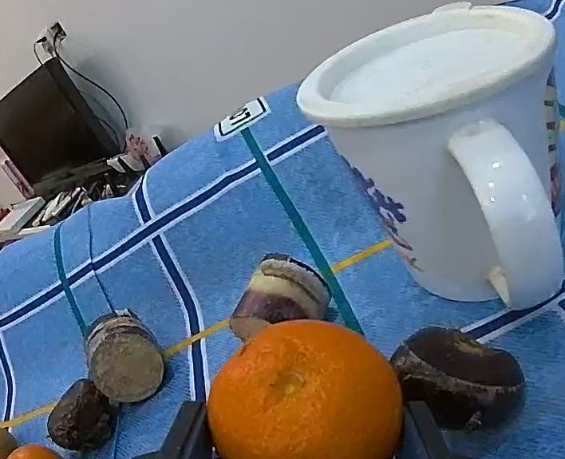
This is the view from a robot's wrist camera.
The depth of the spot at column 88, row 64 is 162 centimeters.
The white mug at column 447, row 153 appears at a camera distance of 14 centimeters.
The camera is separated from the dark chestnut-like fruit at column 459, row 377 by 13 centimeters.
